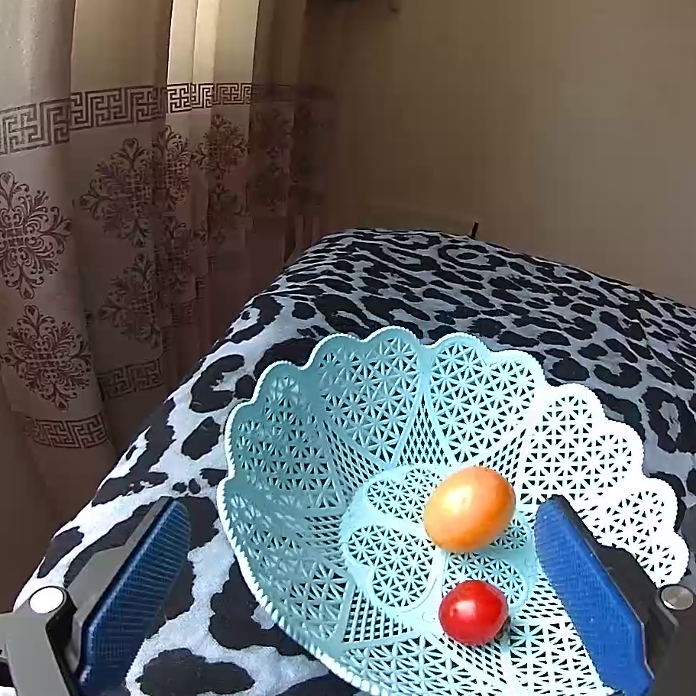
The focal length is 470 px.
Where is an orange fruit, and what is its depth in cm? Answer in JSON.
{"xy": [471, 506], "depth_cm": 20.4}
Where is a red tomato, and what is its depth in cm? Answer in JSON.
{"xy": [471, 610], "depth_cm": 17.3}
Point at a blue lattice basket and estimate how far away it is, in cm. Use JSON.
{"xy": [339, 448], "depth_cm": 24.9}
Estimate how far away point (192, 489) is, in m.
0.220
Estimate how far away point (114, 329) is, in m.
0.608
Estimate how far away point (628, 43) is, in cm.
114.9
